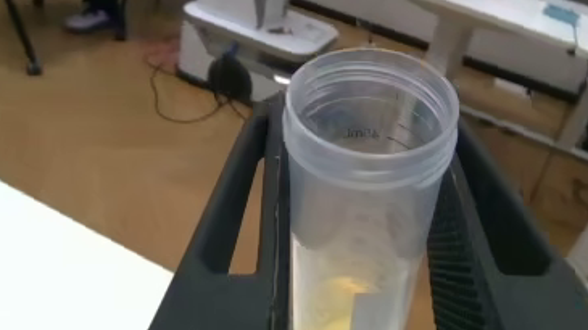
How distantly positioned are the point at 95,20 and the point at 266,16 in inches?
33.40

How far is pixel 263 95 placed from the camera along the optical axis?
2034mm

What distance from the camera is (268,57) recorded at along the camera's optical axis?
1.994m

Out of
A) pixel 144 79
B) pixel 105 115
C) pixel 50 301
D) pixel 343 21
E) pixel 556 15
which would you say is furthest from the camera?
pixel 343 21

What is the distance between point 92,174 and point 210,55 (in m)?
0.719

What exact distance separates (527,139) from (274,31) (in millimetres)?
1253

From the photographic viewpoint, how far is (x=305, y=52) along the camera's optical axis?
1.935 meters

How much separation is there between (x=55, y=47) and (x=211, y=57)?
0.675 metres

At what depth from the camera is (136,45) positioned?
2.316 meters

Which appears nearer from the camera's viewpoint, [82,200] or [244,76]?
[82,200]

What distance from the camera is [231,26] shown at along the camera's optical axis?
1.977 meters

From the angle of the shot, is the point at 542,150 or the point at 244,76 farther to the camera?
the point at 542,150

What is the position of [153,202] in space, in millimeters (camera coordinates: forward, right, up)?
(1535, -404, -105)

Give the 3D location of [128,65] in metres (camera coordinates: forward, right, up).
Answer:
(2.167, -0.683, 0.414)

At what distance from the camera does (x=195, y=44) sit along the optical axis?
6.802ft

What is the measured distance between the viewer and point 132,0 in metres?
2.722

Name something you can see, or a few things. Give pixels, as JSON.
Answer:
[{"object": "tube", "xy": [364, 216]}]

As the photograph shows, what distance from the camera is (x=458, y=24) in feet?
4.507
